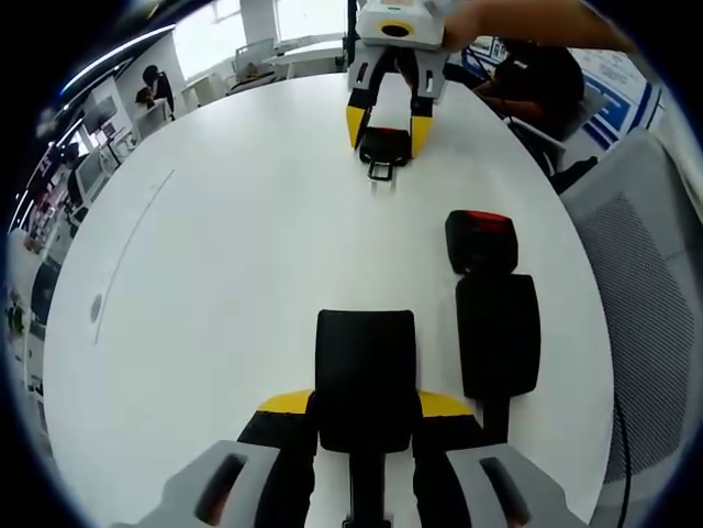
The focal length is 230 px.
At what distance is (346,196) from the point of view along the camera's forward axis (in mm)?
195

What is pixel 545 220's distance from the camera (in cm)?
18.8

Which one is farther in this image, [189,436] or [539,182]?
[539,182]

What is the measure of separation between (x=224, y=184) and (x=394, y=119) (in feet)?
0.789

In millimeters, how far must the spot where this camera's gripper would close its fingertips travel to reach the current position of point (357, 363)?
27

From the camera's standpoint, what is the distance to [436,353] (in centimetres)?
13.6

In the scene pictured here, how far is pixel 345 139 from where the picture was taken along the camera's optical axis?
0.242 m

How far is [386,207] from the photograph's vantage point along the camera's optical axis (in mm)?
189

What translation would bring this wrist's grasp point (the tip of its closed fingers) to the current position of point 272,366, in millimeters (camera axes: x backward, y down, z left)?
(-18, -4, 60)

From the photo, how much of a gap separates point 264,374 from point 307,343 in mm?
35

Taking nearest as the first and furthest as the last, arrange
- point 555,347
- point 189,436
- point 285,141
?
point 189,436 → point 555,347 → point 285,141

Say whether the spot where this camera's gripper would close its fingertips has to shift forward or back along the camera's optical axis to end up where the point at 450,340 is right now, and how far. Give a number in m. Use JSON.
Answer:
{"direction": "forward", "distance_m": 0.024}

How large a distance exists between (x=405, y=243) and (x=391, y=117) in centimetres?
23.1

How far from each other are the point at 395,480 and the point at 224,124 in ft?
1.750

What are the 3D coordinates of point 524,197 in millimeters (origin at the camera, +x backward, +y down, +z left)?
(-202, -93, -181)

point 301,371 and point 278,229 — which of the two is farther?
point 278,229

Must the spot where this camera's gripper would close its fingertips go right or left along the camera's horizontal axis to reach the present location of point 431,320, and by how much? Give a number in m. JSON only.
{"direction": "right", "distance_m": 0.041}

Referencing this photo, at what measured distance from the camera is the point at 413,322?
10.9 centimetres

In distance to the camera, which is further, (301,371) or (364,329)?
(301,371)

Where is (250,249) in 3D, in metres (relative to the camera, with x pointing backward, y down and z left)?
(-0.173, -0.026, 0.090)

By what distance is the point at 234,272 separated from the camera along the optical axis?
6.44 inches

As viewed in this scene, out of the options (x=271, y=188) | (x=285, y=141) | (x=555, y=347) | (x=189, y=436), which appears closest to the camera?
(x=189, y=436)

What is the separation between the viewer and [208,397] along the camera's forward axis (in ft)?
0.398

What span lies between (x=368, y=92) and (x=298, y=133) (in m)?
0.114

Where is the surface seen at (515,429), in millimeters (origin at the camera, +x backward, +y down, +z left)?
(-108, 100, -104)

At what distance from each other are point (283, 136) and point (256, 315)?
23.9 centimetres

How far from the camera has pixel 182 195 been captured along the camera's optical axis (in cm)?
21.5
